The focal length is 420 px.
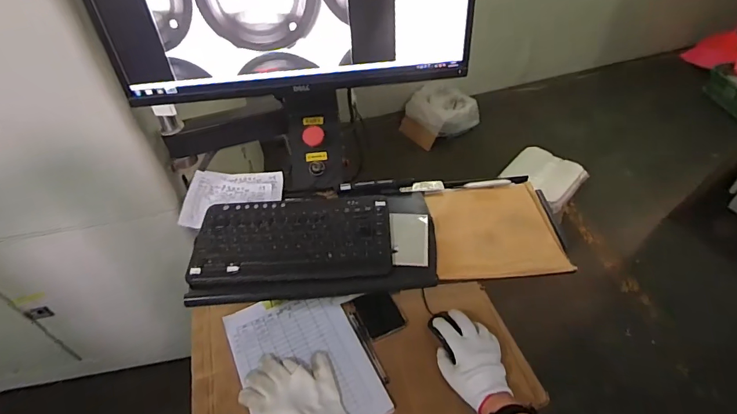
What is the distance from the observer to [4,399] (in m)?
1.452

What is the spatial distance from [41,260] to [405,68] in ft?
3.110

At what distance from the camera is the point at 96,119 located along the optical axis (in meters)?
0.758

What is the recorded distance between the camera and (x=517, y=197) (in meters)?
0.730

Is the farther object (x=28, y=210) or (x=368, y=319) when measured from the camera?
(x=28, y=210)

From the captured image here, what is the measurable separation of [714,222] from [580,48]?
1124 mm

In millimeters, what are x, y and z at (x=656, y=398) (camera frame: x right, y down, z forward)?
(873, 581, 1264)

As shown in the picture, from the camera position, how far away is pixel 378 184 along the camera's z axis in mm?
753

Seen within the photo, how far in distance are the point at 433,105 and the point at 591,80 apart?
3.091 ft

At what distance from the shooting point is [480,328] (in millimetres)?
706

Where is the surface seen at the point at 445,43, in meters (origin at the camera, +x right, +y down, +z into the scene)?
(0.122, -0.258, 0.659)

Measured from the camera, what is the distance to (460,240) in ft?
2.196

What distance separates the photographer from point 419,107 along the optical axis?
207.6 cm

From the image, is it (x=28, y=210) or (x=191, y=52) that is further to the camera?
(x=28, y=210)

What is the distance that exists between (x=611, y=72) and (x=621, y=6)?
32.0cm

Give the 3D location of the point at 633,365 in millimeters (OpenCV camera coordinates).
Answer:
(836, 499, 1316)

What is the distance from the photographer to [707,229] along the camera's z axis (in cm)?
160.3

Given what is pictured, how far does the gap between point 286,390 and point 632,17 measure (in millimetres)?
2334

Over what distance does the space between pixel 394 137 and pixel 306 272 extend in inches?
59.90

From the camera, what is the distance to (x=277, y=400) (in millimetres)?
681

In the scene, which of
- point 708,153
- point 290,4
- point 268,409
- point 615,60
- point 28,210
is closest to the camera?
point 290,4

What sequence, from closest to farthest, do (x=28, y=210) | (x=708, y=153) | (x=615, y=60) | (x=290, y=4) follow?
(x=290, y=4) → (x=28, y=210) → (x=708, y=153) → (x=615, y=60)

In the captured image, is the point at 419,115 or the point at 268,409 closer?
the point at 268,409
